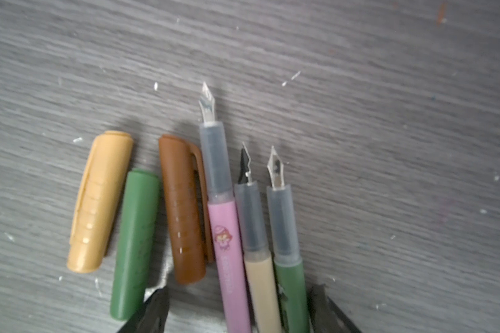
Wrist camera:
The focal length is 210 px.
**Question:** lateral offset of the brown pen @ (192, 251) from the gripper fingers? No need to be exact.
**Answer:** 2 cm left or so.

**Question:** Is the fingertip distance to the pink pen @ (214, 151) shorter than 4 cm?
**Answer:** No.

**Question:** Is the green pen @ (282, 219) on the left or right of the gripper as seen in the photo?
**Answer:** Easy: right.

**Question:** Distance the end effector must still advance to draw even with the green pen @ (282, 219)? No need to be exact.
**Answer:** Something like 1 cm.

